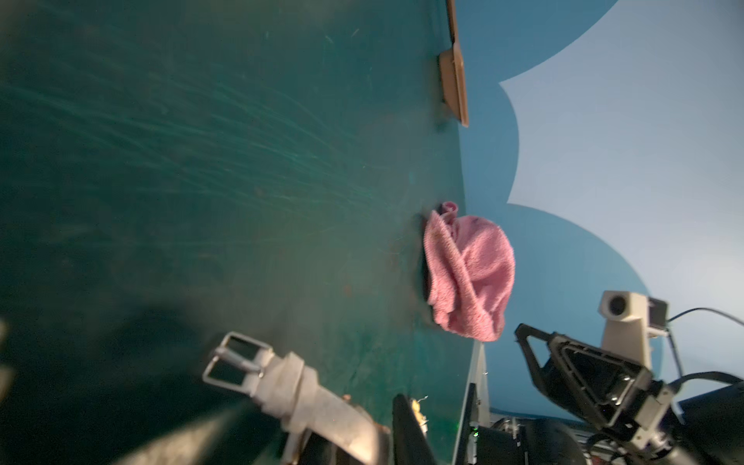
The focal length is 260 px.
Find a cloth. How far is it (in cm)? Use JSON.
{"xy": [469, 249], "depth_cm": 28.4}
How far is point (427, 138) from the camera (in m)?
0.291
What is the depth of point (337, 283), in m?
0.132
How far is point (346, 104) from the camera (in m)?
0.145
